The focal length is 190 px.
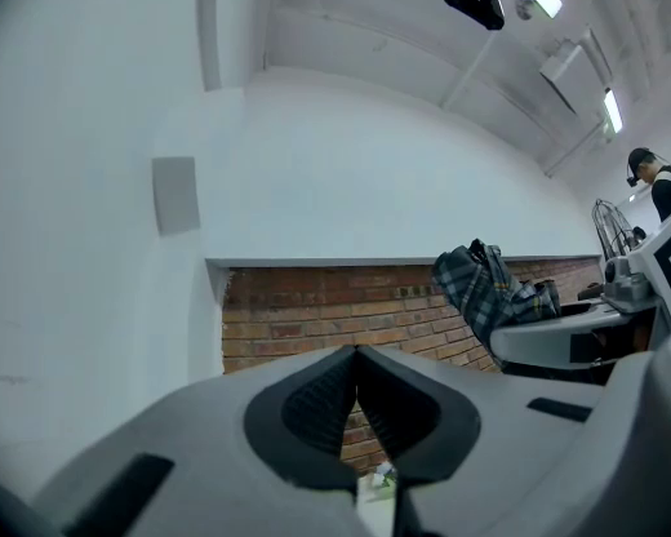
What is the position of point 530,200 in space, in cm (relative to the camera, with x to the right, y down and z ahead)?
(187.5, -62.5, 127.6)

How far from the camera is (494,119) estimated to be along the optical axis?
60.53 inches

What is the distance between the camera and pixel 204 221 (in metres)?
0.562

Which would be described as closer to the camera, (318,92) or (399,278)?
(399,278)

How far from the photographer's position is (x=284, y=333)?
69.2cm

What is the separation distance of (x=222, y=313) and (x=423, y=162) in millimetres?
1271

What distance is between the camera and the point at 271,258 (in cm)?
62.2

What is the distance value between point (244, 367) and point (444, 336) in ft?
2.751

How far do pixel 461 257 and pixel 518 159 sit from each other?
2961 millimetres

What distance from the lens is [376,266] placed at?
2.806 ft

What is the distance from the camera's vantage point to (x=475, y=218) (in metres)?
0.913

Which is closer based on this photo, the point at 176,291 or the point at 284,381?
the point at 284,381

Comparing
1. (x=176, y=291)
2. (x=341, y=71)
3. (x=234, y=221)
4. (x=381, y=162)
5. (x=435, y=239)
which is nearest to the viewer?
(x=176, y=291)

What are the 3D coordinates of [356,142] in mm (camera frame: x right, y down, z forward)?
(104, -668, 905)

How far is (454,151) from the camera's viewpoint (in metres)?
1.151

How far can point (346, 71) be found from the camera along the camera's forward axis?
48.30 inches

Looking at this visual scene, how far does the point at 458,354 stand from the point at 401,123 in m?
1.489
